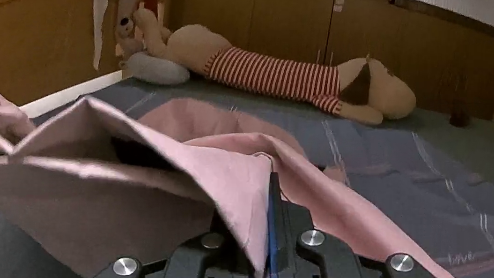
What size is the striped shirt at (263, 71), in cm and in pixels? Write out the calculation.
Real size ≈ 52.7 cm
Edges: (210, 58), (339, 92)
Size in pixels = sqrt((339 - 210)^2 + (92 - 58)^2) = 133 px
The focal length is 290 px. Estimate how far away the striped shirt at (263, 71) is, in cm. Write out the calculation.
Depth = focal length * real size / size in pixels = 290 * 52.7 / 133 = 114.9 cm
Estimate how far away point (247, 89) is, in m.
1.148
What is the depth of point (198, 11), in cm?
140.7
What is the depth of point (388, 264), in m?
0.065
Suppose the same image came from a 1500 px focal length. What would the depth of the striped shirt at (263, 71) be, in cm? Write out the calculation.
Depth = focal length * real size / size in pixels = 1500 * 52.7 / 133 = 594.4 cm
